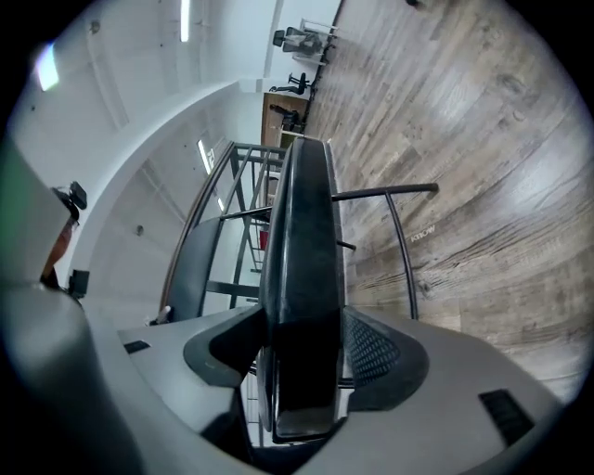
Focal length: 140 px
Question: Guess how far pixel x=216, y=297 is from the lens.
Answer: around 532.4 cm

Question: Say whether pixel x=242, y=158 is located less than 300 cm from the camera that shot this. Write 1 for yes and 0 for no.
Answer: 1

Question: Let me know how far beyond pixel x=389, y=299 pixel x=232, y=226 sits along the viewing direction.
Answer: around 639.4 cm

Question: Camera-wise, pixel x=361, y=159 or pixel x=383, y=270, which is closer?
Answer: pixel x=383, y=270

